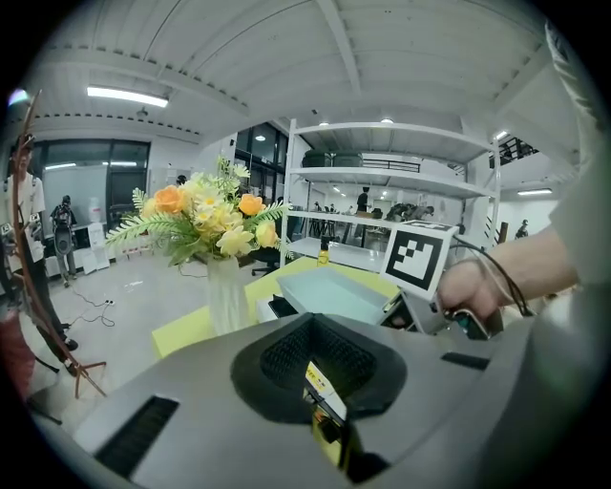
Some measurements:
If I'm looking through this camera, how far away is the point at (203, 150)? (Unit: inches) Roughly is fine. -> Around 117 in.
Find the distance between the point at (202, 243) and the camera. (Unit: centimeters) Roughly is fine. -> Around 17 cm.
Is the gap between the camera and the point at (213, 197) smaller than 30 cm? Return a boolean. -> True
